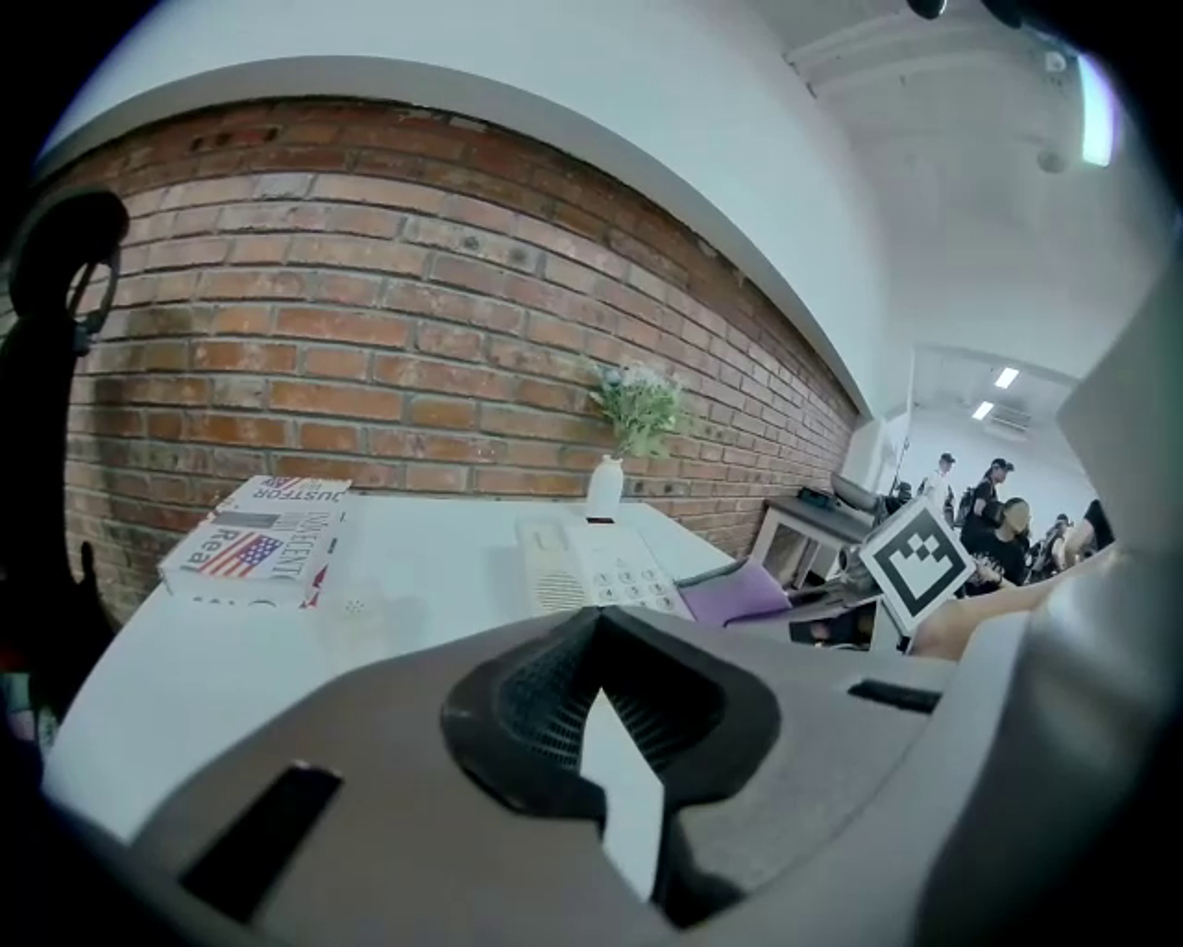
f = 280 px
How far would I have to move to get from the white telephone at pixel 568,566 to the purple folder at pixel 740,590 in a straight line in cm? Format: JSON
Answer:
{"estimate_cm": 16.4}
